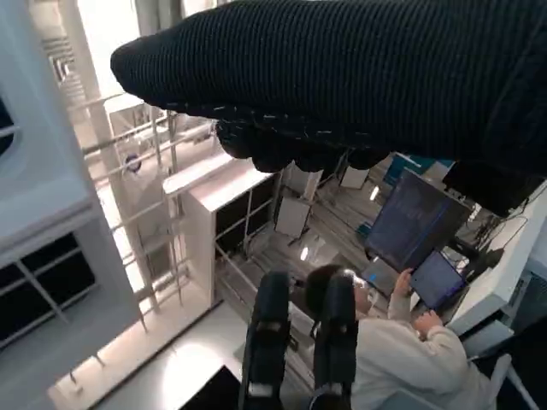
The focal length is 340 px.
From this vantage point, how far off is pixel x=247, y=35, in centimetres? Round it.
around 7 centimetres
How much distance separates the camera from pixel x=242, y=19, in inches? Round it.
around 3 inches
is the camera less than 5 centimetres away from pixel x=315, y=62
no
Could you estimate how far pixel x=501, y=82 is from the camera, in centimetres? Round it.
around 5 centimetres
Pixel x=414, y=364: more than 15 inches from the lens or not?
yes
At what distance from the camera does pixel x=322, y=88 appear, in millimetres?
around 67 millimetres
